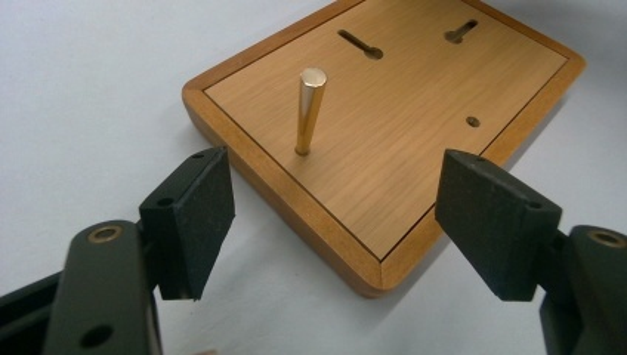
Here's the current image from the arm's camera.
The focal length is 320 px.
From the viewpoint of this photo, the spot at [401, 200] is 121 mm away.
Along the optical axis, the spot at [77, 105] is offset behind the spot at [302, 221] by 36 mm.
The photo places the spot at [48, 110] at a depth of 156 mm.
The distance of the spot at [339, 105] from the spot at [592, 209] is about 126 mm.
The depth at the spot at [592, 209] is 147 mm.
